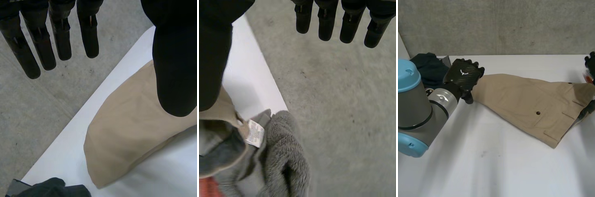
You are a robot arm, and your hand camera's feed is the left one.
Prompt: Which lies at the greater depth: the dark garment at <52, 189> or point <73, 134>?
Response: Point <73, 134>.

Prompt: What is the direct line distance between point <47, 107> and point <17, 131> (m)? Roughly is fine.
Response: 0.14 m.

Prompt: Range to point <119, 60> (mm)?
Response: 810 mm.

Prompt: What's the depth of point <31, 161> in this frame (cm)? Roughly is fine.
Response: 58 cm.

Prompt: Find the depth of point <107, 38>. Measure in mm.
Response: 779 mm.

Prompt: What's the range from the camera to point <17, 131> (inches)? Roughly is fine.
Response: 22 in.

